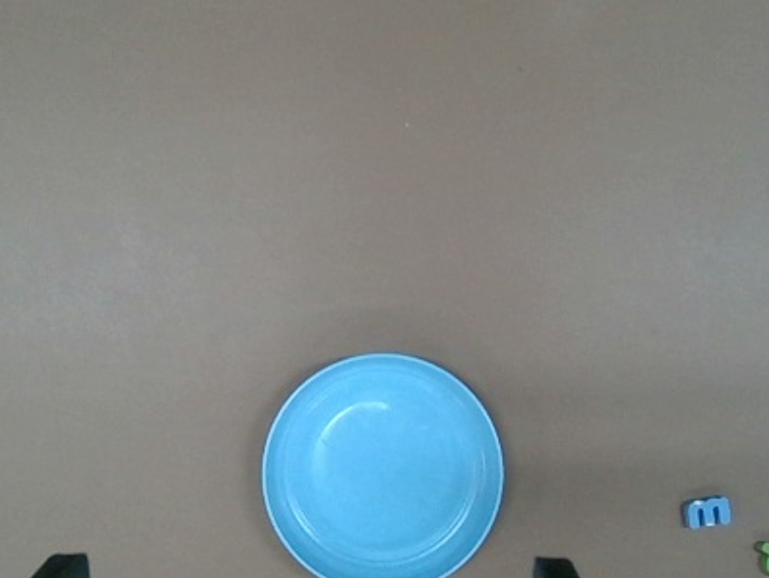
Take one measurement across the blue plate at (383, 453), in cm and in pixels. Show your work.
Real size: about 19.9 cm
Edges: (263, 474), (503, 474)
Apparent size = 503 - 263 = 240 px
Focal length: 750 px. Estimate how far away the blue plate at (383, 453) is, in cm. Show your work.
Depth = focal length * real size / apparent size = 750 * 19.9 / 240 = 62.2 cm
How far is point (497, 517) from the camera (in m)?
0.647
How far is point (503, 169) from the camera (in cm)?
65.4
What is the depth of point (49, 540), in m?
0.635
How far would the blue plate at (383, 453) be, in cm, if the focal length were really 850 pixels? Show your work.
Depth = focal length * real size / apparent size = 850 * 19.9 / 240 = 70.5 cm
